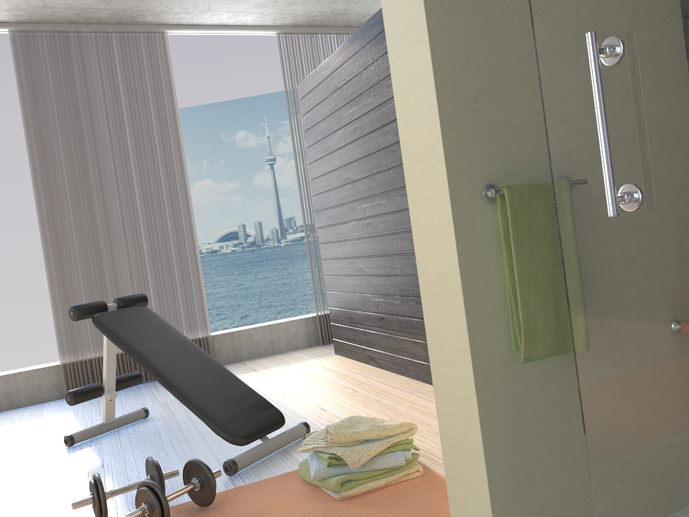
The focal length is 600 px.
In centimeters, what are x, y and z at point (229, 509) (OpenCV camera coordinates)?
(-41, 89, 211)

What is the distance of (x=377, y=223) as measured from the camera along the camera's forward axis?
12.3 feet

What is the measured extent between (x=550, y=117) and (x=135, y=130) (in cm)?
412

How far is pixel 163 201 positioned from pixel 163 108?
0.74 metres

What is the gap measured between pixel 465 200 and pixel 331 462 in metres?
1.12

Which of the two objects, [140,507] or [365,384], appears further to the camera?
[365,384]

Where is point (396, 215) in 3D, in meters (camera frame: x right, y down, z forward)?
(0.31, -0.25, 3.50)

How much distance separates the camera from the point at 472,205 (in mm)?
1441

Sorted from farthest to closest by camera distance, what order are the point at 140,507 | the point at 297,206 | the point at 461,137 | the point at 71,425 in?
the point at 297,206, the point at 71,425, the point at 140,507, the point at 461,137

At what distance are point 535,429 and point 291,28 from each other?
445 centimetres

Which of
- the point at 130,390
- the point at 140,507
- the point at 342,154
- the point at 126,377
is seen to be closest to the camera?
the point at 140,507

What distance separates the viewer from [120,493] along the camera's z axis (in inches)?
86.5

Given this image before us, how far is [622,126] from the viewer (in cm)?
98

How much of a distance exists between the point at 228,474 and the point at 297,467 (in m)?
0.28

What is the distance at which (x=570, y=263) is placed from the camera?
1.13 metres

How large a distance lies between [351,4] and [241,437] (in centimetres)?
366

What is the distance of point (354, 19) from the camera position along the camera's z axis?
203 inches

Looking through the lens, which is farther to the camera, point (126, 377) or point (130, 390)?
point (130, 390)

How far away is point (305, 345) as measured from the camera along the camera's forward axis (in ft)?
17.1

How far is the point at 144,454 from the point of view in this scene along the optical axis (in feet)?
9.44

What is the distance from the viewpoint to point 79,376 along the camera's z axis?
4.46 metres

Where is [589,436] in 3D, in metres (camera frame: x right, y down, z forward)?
(0.47, 0.34, 1.14)

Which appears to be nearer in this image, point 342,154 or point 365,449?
point 365,449
